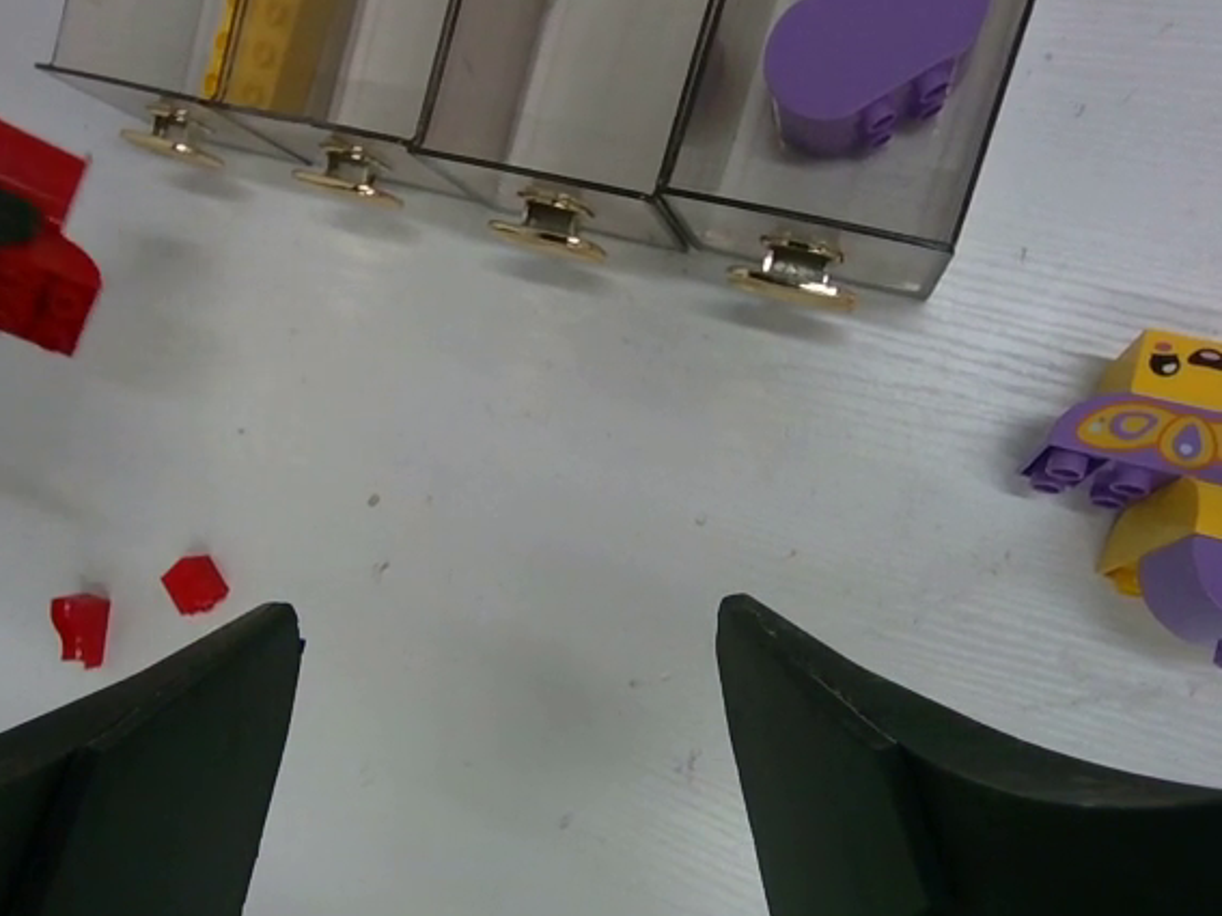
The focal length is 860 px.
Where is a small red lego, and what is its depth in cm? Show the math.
Pixel: (195, 580)
Edge pixels: (182, 558), (209, 610)
Size in pixels = √((209 − 182)² + (610 − 558)²) = 59 px
True size ≈ 2.4 cm
Distance = focal length × true size / size in pixels = 860 × 2.4 / 59 = 35.0 cm
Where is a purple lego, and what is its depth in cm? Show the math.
Pixel: (865, 57)
Edge pixels: (766, 70), (955, 70)
Size in pixels = 955 − 766 = 189 px
True size ≈ 5.3 cm
Distance = focal length × true size / size in pixels = 860 × 5.3 / 189 = 24.1 cm
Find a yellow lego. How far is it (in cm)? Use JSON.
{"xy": [1167, 365], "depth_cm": 22.2}
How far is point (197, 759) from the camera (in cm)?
10.4
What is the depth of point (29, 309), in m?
0.26
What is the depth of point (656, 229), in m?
0.27
